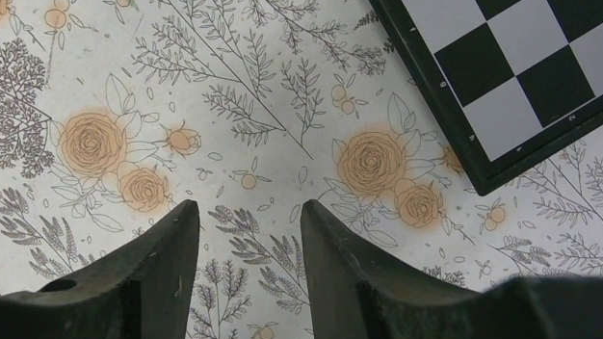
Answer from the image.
[request] Which way should the end effector shift to line up with the chessboard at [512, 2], left or right?
[reply] right
[request] In the approach direction, what's the distance between the fingertips and the chessboard? Measure in cm. Just the number.
[reply] 13.5
